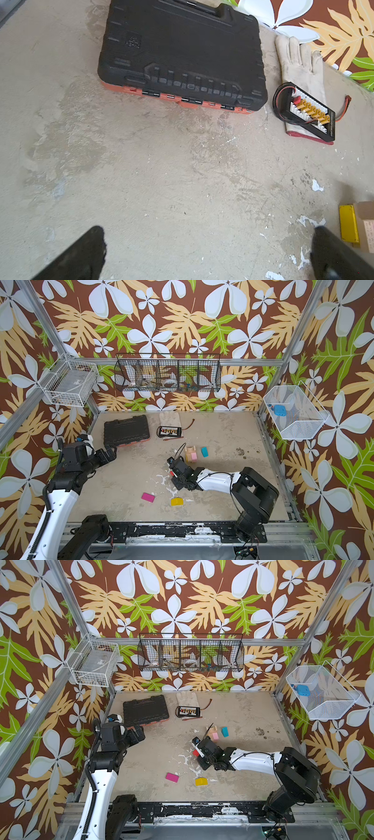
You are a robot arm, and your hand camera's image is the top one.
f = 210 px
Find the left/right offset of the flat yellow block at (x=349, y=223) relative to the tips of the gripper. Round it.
Maybe 26 centimeters right.
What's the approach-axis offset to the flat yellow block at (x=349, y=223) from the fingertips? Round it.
Looks like 20 centimeters.
